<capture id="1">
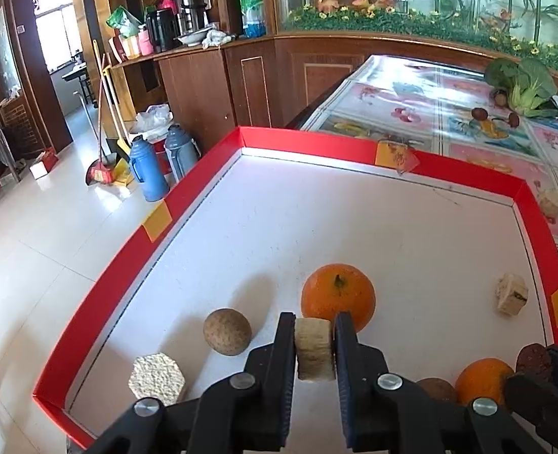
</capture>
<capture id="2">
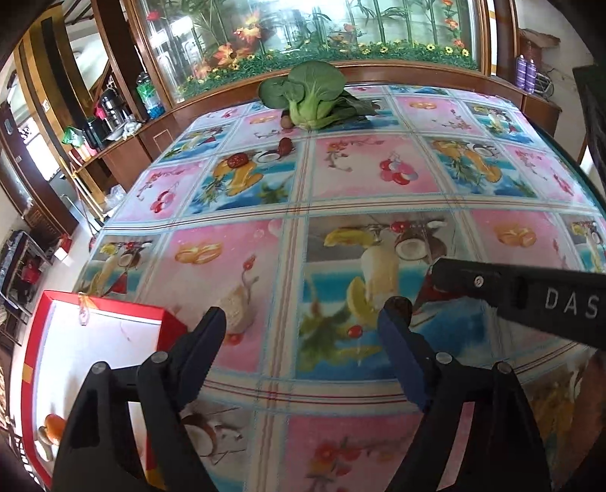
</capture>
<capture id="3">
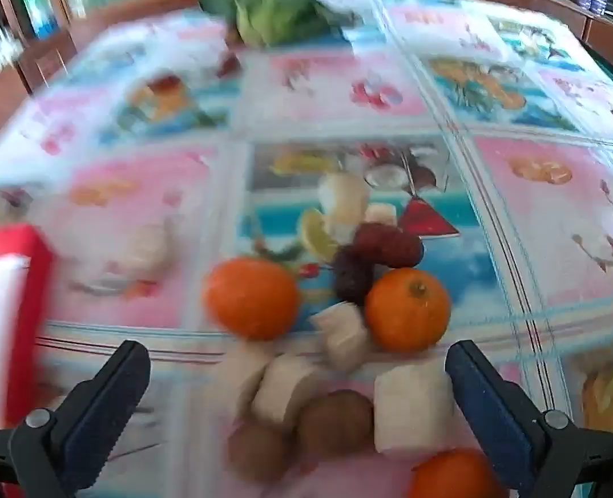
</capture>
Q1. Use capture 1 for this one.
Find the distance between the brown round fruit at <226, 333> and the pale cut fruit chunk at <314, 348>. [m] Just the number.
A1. 0.047

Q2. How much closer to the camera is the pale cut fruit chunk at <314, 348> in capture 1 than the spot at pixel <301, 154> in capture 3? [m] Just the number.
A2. 0.103

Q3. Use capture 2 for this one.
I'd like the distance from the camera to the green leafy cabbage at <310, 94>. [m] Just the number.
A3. 0.264

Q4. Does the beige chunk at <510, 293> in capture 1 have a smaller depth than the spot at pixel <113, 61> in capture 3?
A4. Yep.

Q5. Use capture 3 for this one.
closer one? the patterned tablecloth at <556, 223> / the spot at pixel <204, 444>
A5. spot at pixel <204, 444>

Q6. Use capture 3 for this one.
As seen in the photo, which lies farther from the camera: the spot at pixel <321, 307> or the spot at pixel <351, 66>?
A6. spot at pixel <351, 66>

